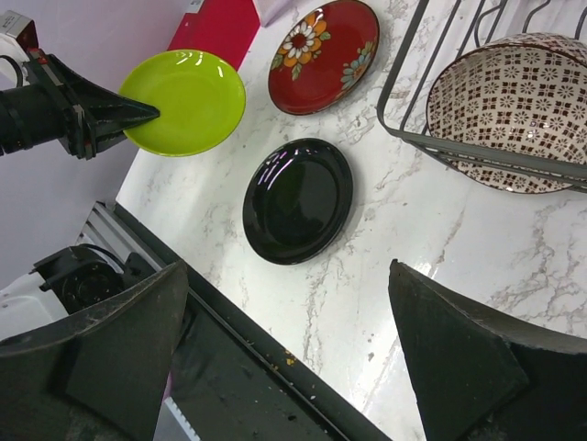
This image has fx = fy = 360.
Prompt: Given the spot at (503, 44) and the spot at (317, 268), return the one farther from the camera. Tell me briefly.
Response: My answer is the spot at (317, 268).

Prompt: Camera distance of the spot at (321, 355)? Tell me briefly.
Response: It's roughly 359 millimetres from the lens.

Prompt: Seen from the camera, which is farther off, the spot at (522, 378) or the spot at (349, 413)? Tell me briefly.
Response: The spot at (349, 413) is the farther one.

